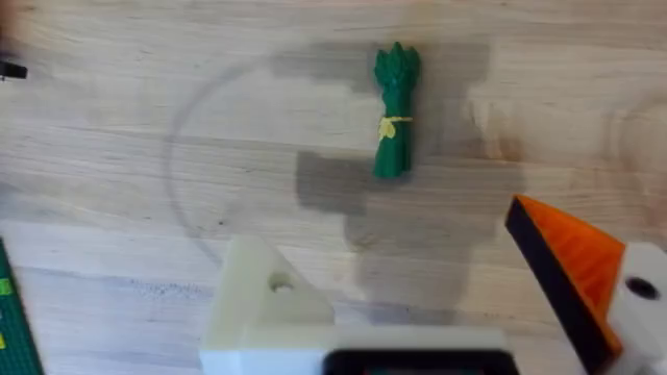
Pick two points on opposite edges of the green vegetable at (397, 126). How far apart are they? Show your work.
Actual size: about 10.0 cm
Endpoints: (397, 42), (397, 177)
Apparent size = 177 - 42 = 135 px
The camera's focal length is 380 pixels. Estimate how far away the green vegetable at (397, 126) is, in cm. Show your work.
Distance from the camera = focal length * actual size / apparent size = 380 * 10.0 / 135 = 28.1 cm
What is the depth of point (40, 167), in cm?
34.1
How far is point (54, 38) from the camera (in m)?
0.32
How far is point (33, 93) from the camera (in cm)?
32.7
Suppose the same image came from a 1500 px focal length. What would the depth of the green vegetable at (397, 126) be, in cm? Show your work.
Distance from the camera = focal length * actual size / apparent size = 1500 * 10.0 / 135 = 111.1 cm
